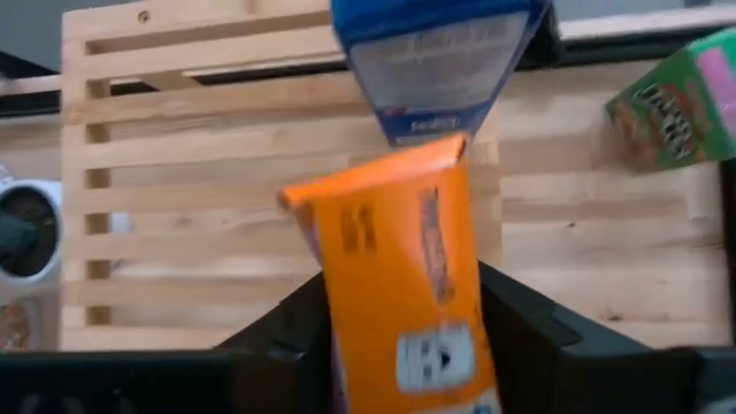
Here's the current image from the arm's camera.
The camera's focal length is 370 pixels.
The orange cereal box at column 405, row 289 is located 4.1cm from the end effector's fingertips.
